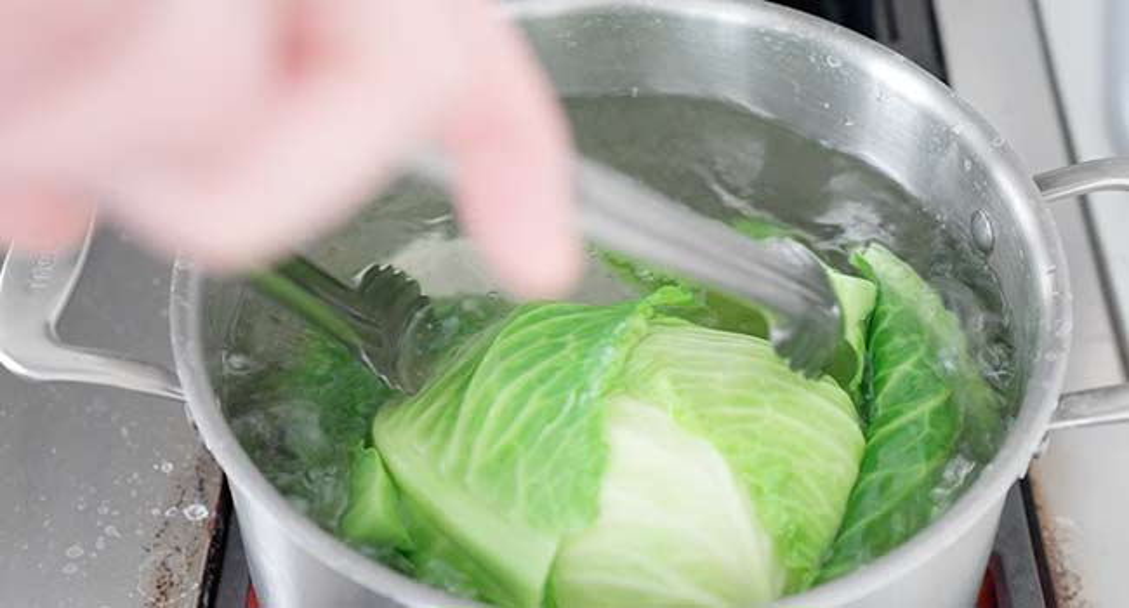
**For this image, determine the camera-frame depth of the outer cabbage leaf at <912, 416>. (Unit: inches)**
About 29.7 inches

